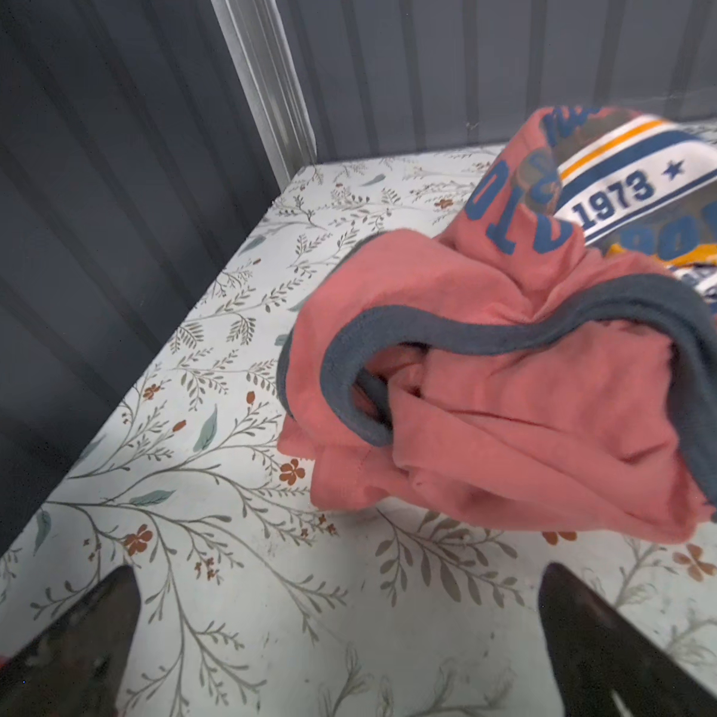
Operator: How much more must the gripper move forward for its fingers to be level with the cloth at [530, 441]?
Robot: Approx. 0.053 m.
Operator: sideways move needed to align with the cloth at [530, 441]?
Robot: Just about 0.070 m to the right.
